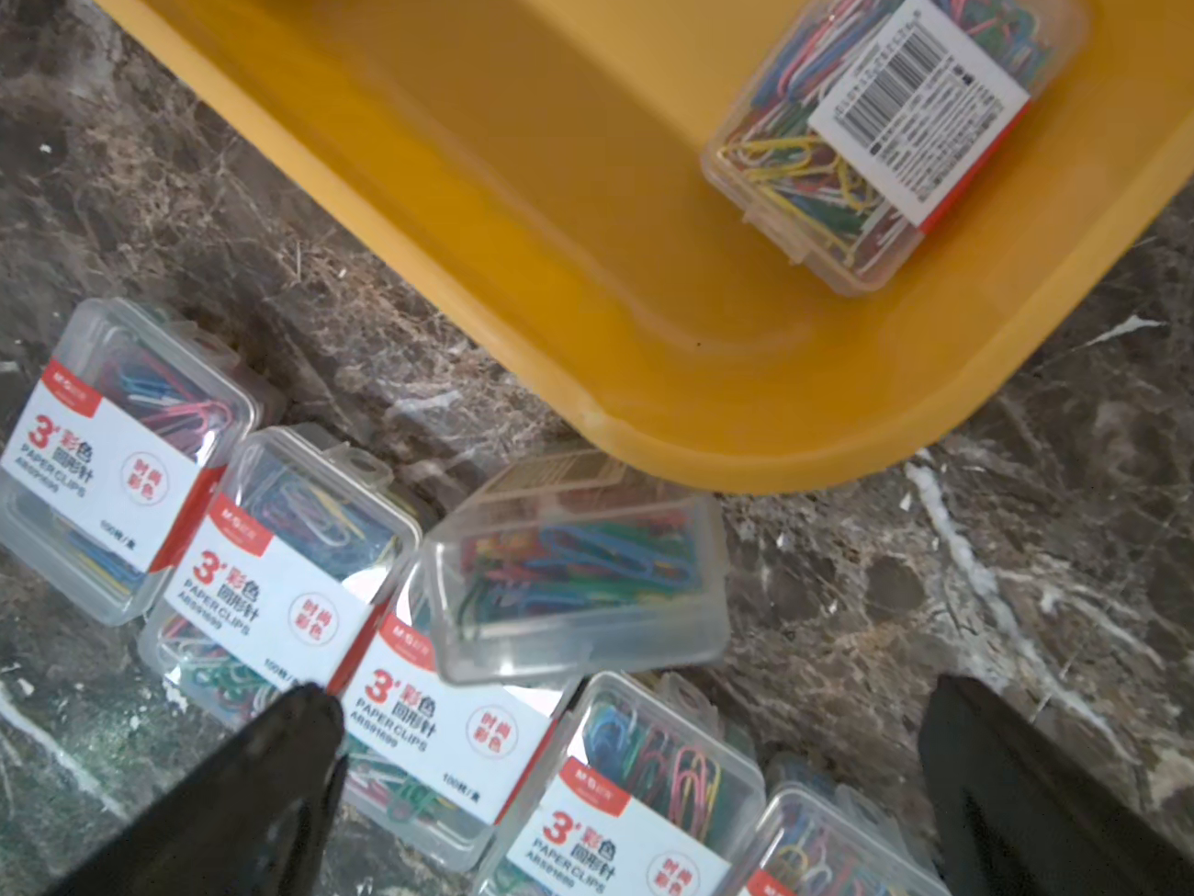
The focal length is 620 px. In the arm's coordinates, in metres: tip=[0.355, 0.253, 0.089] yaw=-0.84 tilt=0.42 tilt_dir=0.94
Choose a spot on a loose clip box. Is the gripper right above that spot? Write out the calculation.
Loose clip box: pixel (580, 567)
Spot straight below the gripper: (642, 677)
Gap right in the picture ≈ -0.011 m
Gap up in the picture ≈ 0.016 m
Picture right, in the arm's axes = (cos(yaw), sin(yaw)) = (cos(-0.84), sin(-0.84)) = (0.667, -0.745)
Picture up, in the arm's axes = (-sin(yaw), cos(yaw)) = (0.745, 0.667)
Move = gap right × picture right + gap up × picture up = -0.011 × (0.667, -0.745) + 0.016 × (0.745, 0.667) = (0.005, 0.019) m
Target = tip + move = (0.355, 0.253) + (0.005, 0.019) = (0.360, 0.272) m
Distance to move = √(0.005² + 0.019²) = 0.01965 m
Lined up (within 0.02 m)? 0.01965 < 0.02, so yes
